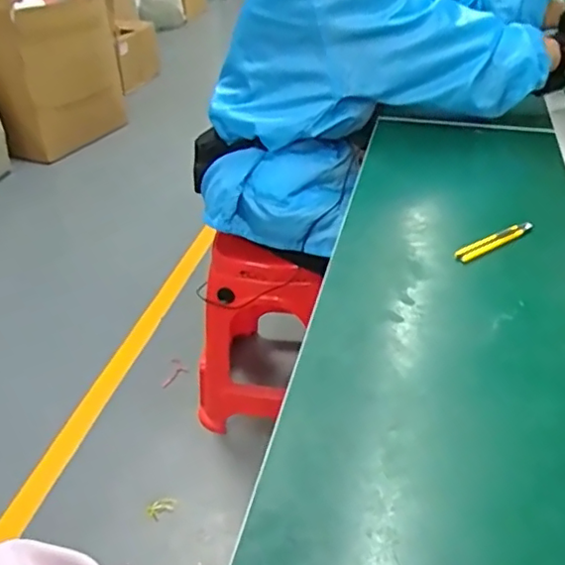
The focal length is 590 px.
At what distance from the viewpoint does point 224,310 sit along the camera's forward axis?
4.271 ft

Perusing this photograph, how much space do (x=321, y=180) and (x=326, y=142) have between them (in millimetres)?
75

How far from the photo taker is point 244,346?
1.685m

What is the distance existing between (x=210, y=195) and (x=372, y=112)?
0.342 meters

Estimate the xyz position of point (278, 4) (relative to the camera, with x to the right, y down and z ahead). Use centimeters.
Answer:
(-0.8, -47.4, 101.4)

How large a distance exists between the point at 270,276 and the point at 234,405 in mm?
378

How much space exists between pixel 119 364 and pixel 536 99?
1.214 metres

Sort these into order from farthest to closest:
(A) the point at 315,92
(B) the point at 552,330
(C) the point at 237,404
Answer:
(C) the point at 237,404 > (A) the point at 315,92 > (B) the point at 552,330

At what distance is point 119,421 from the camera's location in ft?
5.065

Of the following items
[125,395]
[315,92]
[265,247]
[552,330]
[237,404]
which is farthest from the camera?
[125,395]

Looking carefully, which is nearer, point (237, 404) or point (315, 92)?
point (315, 92)

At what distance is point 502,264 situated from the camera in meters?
0.681

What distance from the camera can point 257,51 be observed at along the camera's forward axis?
1060 millimetres

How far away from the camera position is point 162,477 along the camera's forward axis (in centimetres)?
144.5

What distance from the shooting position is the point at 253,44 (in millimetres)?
1063

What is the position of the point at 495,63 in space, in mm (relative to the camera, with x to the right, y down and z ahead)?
(337, -346, 942)

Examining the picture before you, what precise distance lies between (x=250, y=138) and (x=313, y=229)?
0.203m

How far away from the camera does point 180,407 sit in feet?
5.044

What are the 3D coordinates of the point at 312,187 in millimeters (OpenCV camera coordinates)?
(57, -179, 1126)

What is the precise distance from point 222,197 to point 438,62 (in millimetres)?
440

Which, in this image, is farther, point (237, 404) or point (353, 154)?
point (237, 404)

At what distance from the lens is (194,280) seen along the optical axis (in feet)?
5.965
